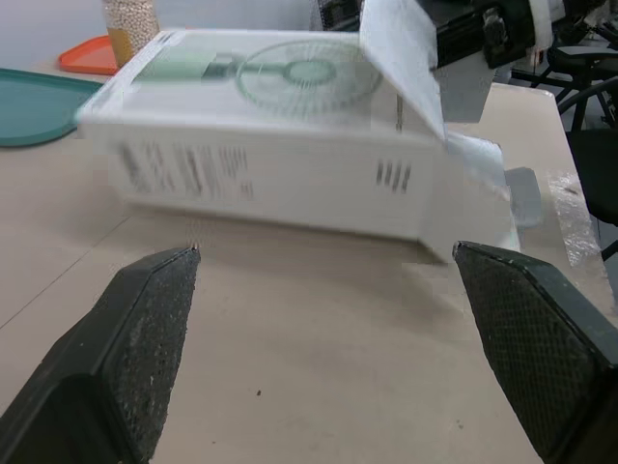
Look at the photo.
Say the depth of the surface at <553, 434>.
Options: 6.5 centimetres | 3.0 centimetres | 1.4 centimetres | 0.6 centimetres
6.5 centimetres
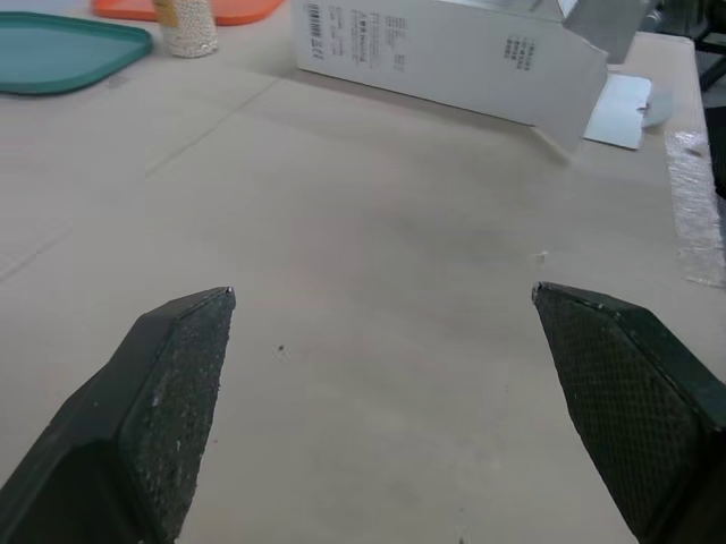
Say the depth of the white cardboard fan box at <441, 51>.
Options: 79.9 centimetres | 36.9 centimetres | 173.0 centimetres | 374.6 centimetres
36.9 centimetres
